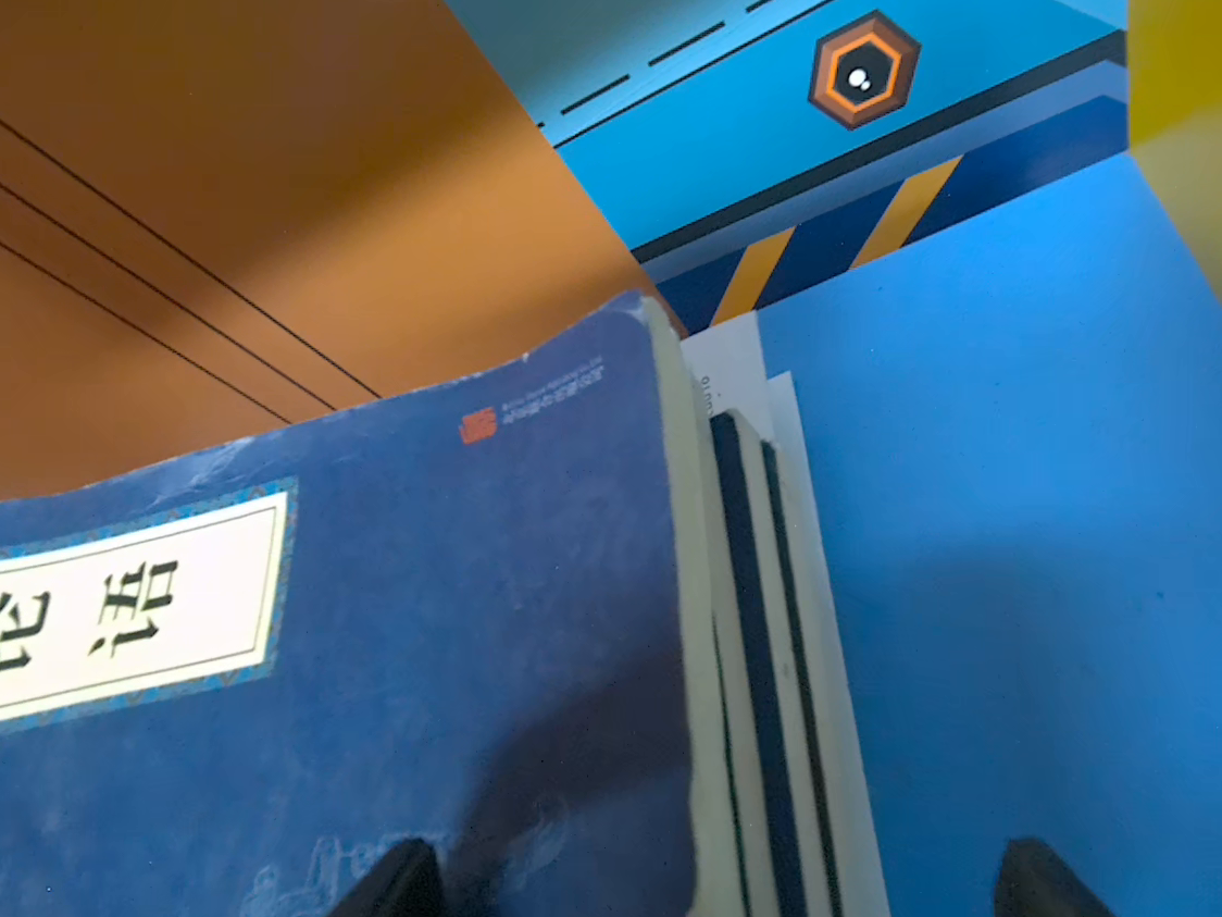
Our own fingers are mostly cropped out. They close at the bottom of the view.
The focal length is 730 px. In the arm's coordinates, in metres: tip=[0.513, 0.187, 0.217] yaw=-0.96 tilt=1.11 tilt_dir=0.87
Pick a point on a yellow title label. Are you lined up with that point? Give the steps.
Yellow title label: pixel (64, 623)
Going straight down, the gripper lands at: (710, 878)
Offset right in the image ≈ -0.125 m
Offset up in the image ≈ 0.045 m
Image right, in the arm's axes = (cos(yaw), sin(yaw)) = (cos(-0.96), sin(-0.96)) = (0.574, -0.819)
Image up, in the arm's axes = (-sin(yaw), cos(yaw)) = (0.819, 0.574)
Move = offset right × image right + offset up × image up = -0.125 × (0.574, -0.819) + 0.045 × (0.819, 0.574) = (-0.035, 0.128) m
Target = tip + move = (0.513, 0.187) + (-0.035, 0.128) = (0.478, 0.315) m
Distance to move = √((-0.035)² + 0.128²) = 0.133 m
Lined up (within 0.02 m)? 0.133 ≥ 0.02, so no
